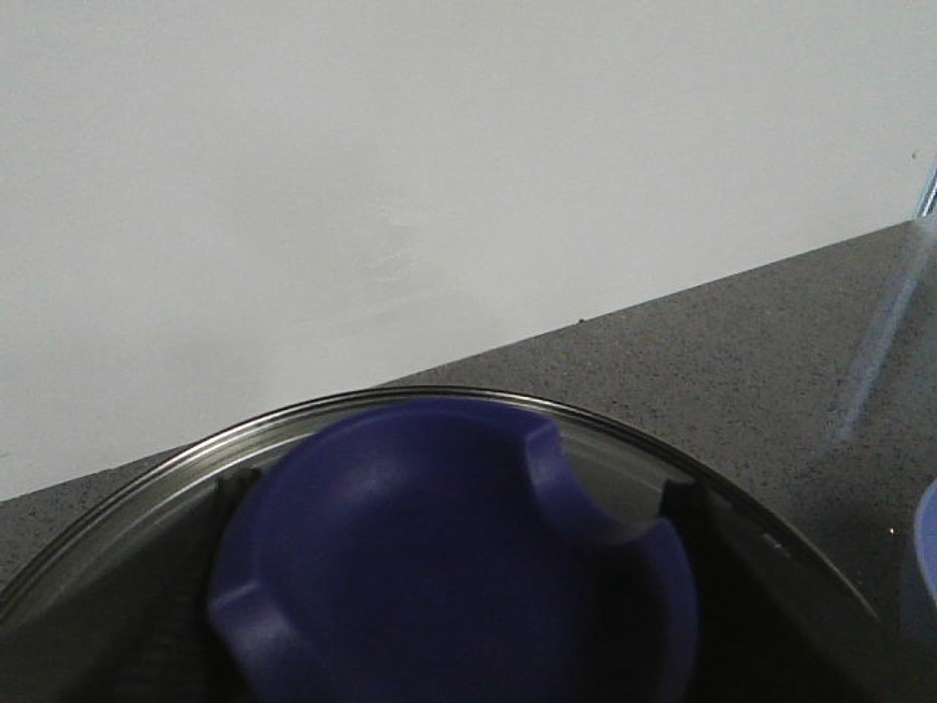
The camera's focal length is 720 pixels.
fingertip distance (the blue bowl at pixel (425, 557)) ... 2 centimeters
